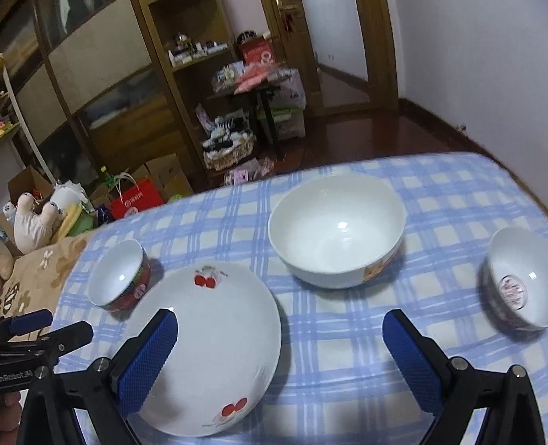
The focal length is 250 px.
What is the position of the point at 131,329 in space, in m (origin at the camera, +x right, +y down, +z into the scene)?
(-0.158, 0.114, 0.220)

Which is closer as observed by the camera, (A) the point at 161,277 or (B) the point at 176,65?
(A) the point at 161,277

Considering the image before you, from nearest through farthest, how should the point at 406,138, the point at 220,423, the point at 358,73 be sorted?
the point at 220,423
the point at 406,138
the point at 358,73

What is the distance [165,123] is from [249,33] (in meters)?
0.772

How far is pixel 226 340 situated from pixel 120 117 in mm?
1453

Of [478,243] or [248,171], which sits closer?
[478,243]

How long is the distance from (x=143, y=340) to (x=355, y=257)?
21.6 centimetres

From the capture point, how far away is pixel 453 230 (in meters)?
0.229

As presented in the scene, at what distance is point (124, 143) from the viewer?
1.232 metres

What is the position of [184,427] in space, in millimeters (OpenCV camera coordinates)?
(-75, 164, 139)

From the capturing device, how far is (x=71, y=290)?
326 mm

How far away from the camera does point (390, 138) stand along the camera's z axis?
1345mm

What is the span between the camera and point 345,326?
192 mm

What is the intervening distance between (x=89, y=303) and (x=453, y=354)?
47.1 centimetres

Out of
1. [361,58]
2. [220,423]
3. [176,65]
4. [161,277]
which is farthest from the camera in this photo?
[361,58]

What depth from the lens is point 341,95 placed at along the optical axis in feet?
5.754

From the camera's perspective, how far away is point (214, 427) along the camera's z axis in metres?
0.134

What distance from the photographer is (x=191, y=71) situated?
1.127 meters

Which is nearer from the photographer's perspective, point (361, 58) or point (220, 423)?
point (220, 423)

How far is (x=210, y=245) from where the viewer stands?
0.315 metres

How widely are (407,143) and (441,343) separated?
142.2 cm

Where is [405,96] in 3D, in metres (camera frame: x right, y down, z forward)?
(1.024, -1.016, 1.572)
